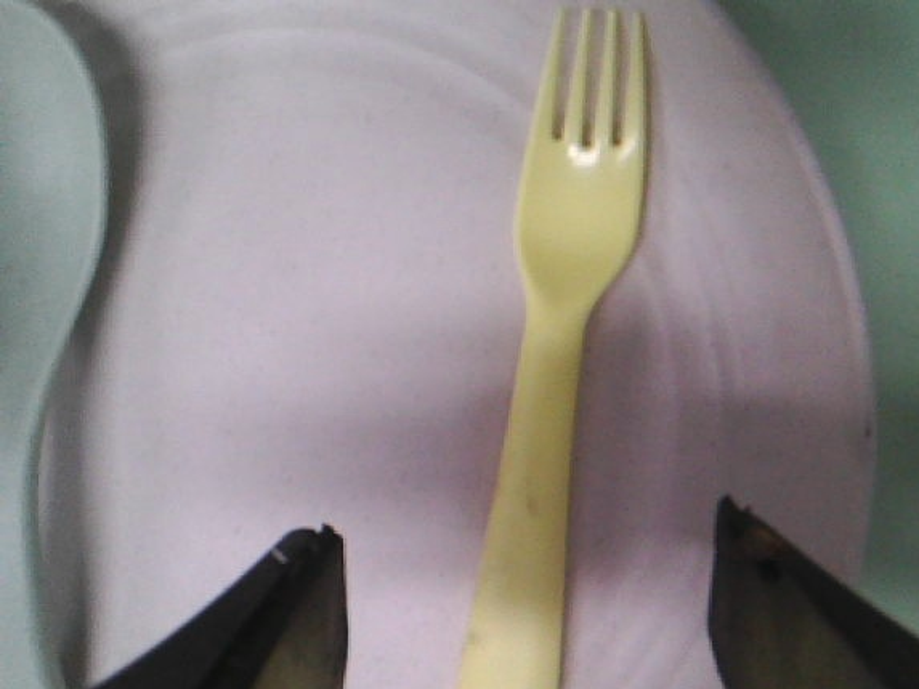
Looking at this photo, which side of the fork at (582,180) holds the spoon at (52,127), left or right? Answer in JSON. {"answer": "left"}
Is it wrong to say that the fork at (582,180) sits left of the spoon at (52,127) from the camera's point of view? Answer in JSON. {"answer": "yes"}
